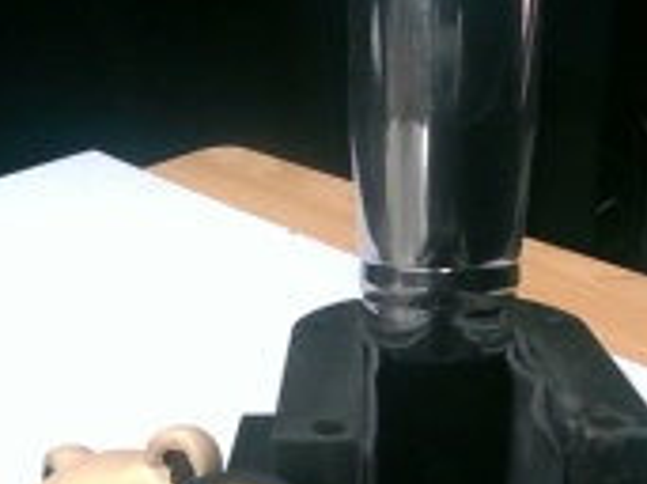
The distance between the lens and pixel (54, 213) is 18 in.
The distance between the lens and the brush near (444, 73) is 3 in.
The distance between the lens and pixel (588, 308) is 14 in.
The distance between the lens and pixel (126, 5) is 40 in.
The distance between the lens and pixel (225, 202) is 20 in.
The distance between the lens and pixel (160, 172) is 22 in.
As the crow flies, the brush near (444, 73) to pixel (160, 172) is 20 in.
Weighing pixel (376, 209) against pixel (611, 107) for camera distance, the nearer is pixel (376, 209).
